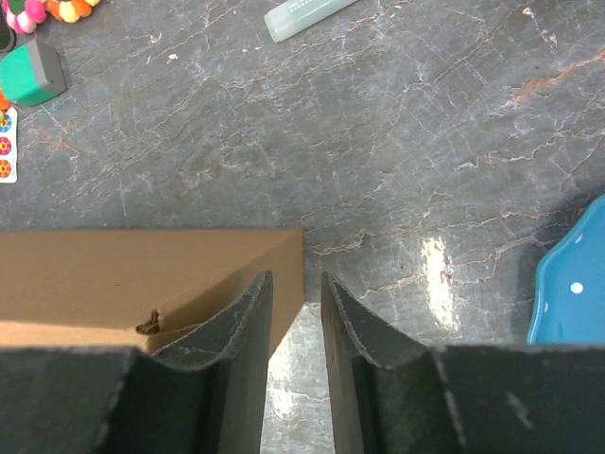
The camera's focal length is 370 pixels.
Q: Which direction, right or left, is a sideways-moving arm going if it passes over the green highlighter at (293, 16) before the flower toy at (28, 18)?
A: left
Q: Drawing a vertical line through the green highlighter at (293, 16), how many of the flower toy at (28, 18) and the green highlighter at (293, 16) lie strictly to its right in the picture: one or none?
A: none
